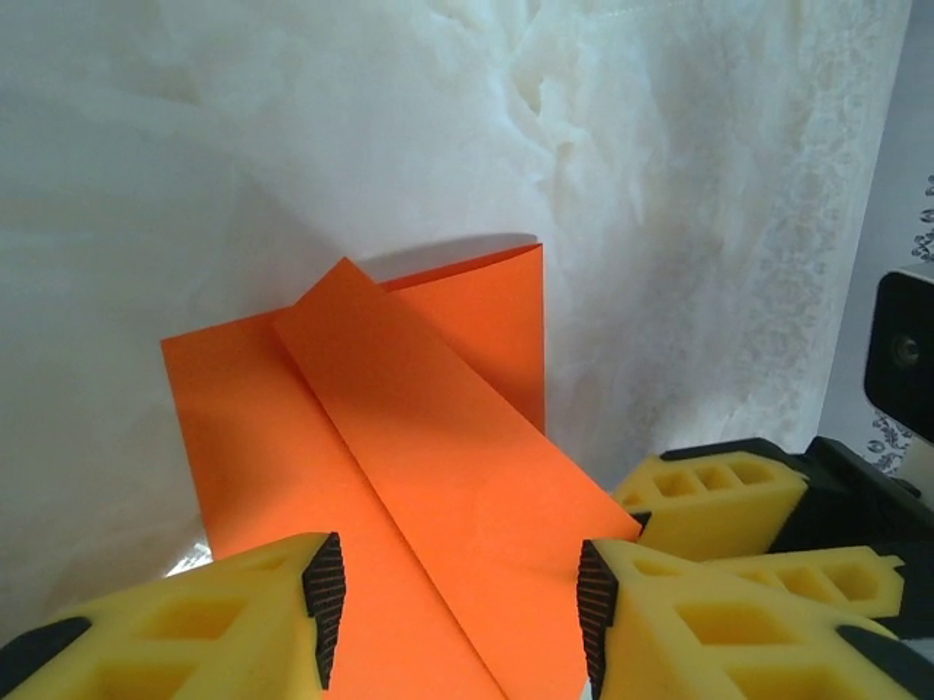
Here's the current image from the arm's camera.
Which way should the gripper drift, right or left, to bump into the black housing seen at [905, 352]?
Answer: right
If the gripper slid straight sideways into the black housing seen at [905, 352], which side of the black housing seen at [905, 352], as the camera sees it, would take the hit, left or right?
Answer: left
